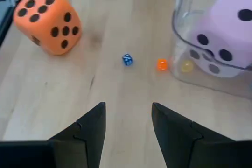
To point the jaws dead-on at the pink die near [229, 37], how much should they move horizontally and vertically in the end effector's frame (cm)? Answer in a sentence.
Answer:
Adjust 11.4 centimeters to the right and 4.4 centimeters up.
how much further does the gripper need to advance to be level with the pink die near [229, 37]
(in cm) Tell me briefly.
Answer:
About 7.8 centimeters, forward only.
